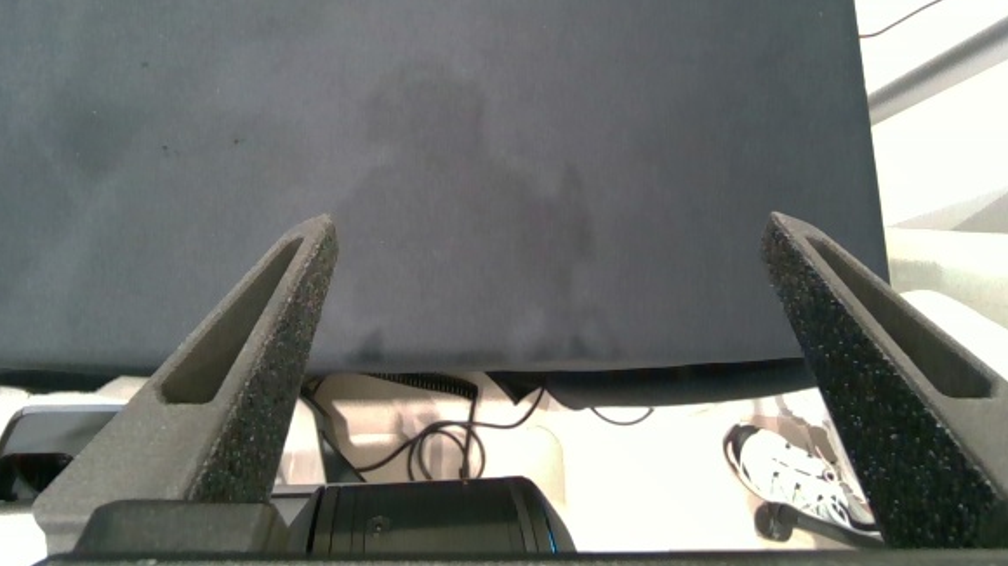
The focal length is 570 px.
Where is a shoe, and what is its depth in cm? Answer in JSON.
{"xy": [786, 474], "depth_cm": 106.8}
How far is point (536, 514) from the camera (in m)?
0.170
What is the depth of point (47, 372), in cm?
25.0
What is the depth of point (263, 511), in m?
0.062
